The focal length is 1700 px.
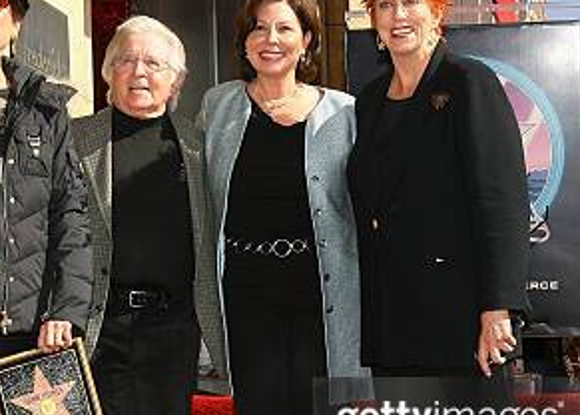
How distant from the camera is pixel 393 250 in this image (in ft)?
16.7

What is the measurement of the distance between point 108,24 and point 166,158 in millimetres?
4923

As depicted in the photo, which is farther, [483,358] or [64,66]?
[64,66]

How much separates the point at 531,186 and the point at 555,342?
109cm

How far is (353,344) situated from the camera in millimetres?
5323

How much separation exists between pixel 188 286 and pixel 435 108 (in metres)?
0.99

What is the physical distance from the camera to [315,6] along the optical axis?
5.65 metres

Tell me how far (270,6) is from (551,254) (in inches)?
106

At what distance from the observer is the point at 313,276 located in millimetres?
5346

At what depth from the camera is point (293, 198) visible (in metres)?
5.37

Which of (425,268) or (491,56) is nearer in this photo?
(425,268)

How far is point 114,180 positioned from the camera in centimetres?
543

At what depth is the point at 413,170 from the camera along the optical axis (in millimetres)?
5096

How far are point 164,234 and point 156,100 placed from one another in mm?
435

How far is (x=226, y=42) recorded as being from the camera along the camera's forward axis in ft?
37.8

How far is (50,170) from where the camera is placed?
504 centimetres

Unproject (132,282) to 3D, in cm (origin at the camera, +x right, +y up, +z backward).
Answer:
(-50, -24, -537)

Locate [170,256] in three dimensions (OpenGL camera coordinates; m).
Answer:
(-0.38, -0.15, -5.40)

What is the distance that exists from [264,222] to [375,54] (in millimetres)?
2657

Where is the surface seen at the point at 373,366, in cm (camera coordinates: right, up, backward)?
(25, -48, -516)
